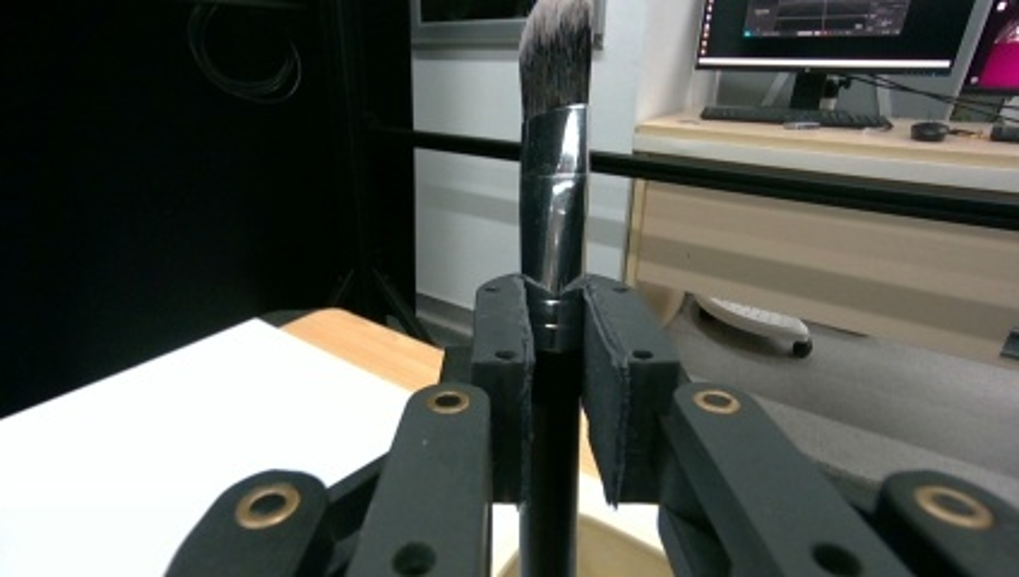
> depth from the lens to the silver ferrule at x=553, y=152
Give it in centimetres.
The silver ferrule at x=553, y=152 appears at a camera distance of 8.2 centimetres.
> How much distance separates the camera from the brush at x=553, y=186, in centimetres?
In this image, the depth of the brush at x=553, y=186 is roughly 8.2 centimetres.
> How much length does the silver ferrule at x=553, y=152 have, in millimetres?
Judging from the image, the silver ferrule at x=553, y=152 is about 38 millimetres long.
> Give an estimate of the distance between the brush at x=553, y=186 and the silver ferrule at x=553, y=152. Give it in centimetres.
The actual distance between the brush at x=553, y=186 and the silver ferrule at x=553, y=152 is close to 0.5 centimetres.
